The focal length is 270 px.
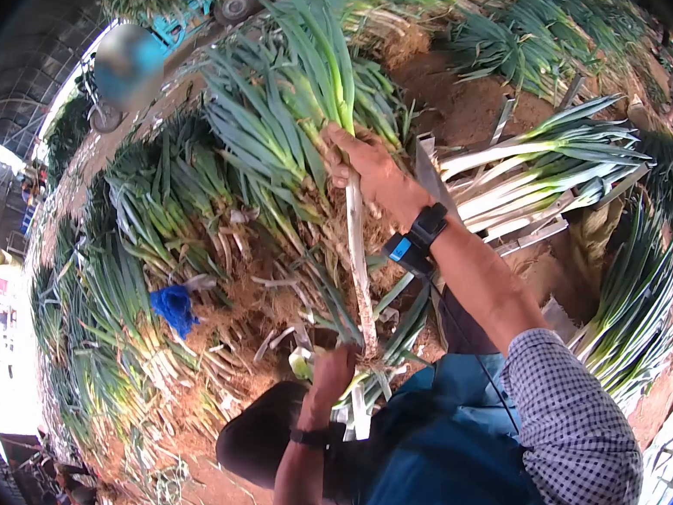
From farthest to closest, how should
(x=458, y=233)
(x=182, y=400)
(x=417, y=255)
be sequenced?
1. (x=182, y=400)
2. (x=417, y=255)
3. (x=458, y=233)

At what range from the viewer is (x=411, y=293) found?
81.6 cm

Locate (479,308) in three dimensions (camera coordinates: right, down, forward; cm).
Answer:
(17.9, 6.9, 29.6)

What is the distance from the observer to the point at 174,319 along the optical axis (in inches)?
25.62

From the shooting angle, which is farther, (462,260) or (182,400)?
(182,400)

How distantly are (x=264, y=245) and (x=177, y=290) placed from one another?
0.307 metres

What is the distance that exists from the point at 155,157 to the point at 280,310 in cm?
83.6

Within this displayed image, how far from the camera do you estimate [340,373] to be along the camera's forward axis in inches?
17.25

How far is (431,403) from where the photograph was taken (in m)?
0.405

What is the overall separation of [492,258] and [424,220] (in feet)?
0.333

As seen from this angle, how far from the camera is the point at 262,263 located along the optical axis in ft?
2.607

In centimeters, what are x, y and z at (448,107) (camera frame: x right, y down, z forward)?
(49.5, -65.3, 98.6)

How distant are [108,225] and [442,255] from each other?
1.203 meters

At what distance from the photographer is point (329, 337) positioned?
0.815m

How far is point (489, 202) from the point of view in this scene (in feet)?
2.078

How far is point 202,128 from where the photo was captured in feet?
2.976

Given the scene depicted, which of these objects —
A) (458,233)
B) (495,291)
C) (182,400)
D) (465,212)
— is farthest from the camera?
(182,400)

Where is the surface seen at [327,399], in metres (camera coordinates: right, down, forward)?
(-0.017, 0.251, 0.409)

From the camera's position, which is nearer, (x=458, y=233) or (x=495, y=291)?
(x=495, y=291)

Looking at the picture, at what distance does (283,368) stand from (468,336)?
0.628 m

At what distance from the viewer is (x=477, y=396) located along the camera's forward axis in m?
0.346

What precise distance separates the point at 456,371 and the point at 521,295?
0.641 ft

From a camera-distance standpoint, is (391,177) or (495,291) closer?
(495,291)
